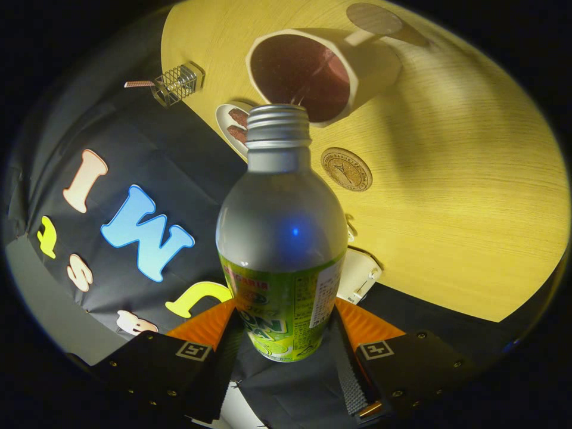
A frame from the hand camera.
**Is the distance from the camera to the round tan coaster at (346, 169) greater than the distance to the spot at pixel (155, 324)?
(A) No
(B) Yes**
A

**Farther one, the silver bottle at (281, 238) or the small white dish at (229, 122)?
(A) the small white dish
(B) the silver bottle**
A

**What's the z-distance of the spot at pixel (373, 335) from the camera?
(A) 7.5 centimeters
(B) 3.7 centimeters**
A

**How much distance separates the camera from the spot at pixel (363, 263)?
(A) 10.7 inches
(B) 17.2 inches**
B

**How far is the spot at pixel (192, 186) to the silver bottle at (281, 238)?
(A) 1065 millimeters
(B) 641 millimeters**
B

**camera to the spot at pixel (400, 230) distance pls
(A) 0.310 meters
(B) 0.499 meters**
A

